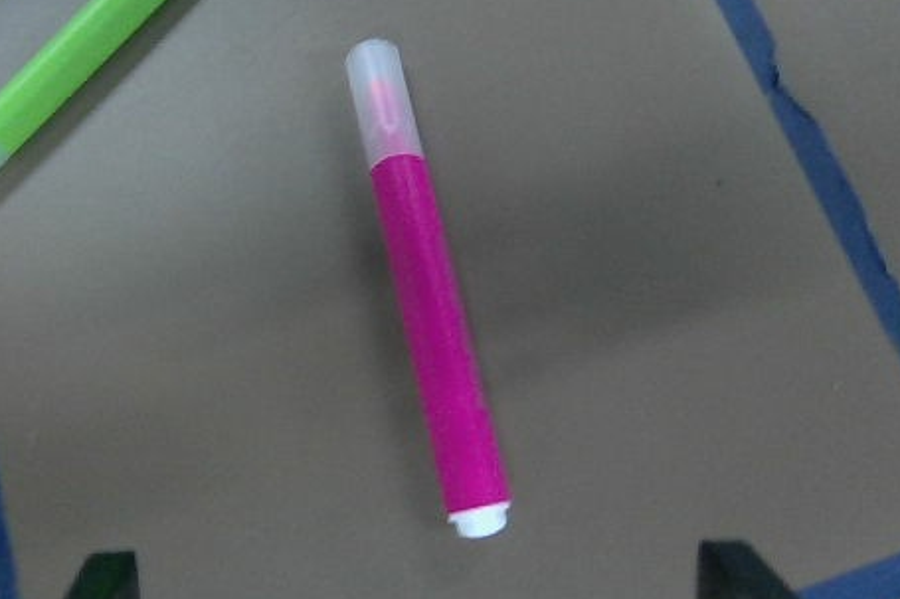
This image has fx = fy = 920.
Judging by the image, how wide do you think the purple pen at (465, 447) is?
That'd be about 0.6in.
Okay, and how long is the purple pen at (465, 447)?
I'd say 5.3in.
